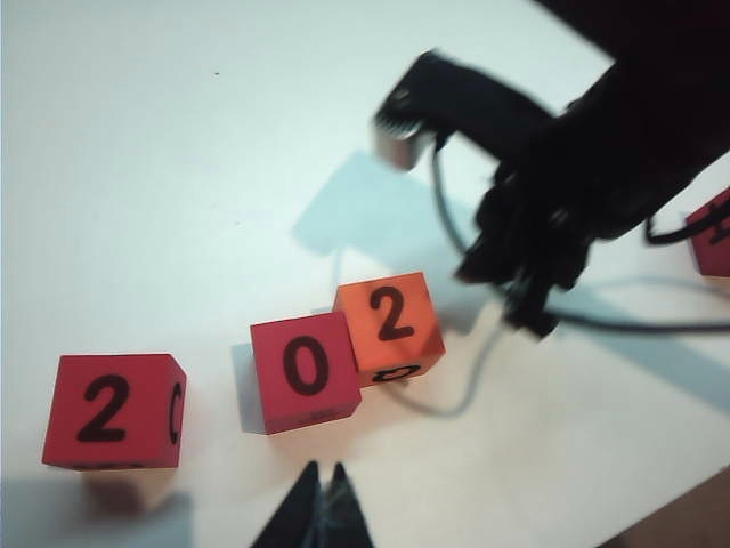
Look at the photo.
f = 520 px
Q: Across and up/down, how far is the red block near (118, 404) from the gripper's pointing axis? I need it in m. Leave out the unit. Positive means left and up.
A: 0.114, -0.095
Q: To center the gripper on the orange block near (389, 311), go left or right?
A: right
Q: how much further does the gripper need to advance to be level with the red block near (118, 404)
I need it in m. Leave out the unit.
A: 0.122
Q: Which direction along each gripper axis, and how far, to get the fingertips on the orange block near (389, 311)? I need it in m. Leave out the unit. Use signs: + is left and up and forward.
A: -0.016, -0.078, 0.179
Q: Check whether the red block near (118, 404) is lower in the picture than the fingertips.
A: no
